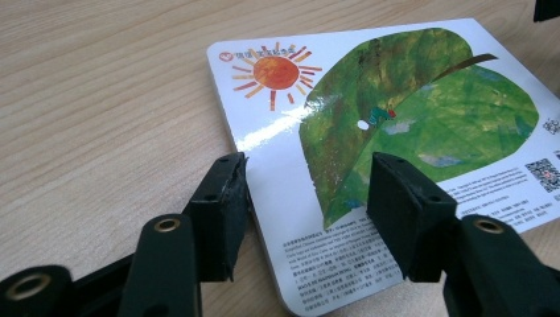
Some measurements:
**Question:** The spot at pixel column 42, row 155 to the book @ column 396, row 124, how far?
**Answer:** 5.8 inches

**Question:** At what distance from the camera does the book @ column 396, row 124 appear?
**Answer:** 5.1 inches

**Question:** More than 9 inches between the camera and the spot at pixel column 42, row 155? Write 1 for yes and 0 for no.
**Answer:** 0

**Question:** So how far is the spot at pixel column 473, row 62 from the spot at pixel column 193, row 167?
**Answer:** 6.6 inches

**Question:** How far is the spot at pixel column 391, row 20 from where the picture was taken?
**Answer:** 8.1 inches

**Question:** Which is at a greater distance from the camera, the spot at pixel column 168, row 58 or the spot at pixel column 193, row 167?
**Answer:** the spot at pixel column 168, row 58

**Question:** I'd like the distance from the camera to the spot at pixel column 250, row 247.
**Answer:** 3.8 inches

